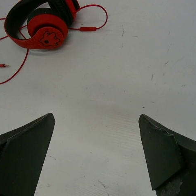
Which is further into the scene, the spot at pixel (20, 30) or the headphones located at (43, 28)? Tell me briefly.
The spot at pixel (20, 30), by depth.
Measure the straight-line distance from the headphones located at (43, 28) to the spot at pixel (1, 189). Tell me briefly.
Estimated: 32.9 cm.
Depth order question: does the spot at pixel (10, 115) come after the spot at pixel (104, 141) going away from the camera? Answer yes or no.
yes
